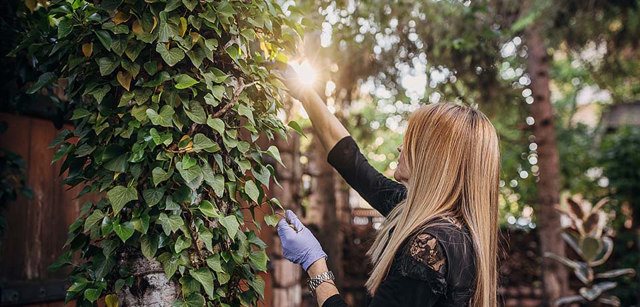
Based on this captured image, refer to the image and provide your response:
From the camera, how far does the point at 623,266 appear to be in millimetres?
7574

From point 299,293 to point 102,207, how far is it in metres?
3.68

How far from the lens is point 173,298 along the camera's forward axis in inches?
58.0

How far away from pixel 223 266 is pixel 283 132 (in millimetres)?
490

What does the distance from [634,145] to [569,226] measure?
3.22 meters

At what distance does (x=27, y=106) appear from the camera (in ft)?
8.91

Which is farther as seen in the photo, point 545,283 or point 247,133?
point 545,283

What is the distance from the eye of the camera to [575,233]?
5.89 m

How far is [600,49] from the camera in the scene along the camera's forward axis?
7656 millimetres

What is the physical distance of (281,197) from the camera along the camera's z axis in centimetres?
459

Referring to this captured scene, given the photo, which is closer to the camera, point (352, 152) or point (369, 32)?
point (352, 152)

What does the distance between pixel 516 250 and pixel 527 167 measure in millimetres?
1390

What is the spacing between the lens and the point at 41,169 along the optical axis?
2.85 metres

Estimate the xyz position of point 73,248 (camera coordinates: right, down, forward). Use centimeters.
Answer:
(-72, 28, 149)

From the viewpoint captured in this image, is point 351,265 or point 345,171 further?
point 351,265

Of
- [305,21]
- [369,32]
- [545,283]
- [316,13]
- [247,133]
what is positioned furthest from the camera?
[545,283]

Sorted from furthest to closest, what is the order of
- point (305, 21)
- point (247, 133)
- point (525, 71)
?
point (525, 71)
point (305, 21)
point (247, 133)

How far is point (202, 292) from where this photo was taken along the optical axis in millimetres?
1479

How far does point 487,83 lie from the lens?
6.12 meters

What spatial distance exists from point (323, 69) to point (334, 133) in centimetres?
297

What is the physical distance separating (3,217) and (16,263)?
13.4 inches

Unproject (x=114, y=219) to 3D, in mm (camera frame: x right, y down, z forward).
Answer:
(-569, 182, 1423)

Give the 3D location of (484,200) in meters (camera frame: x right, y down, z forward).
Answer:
(0.58, 0.17, 1.81)
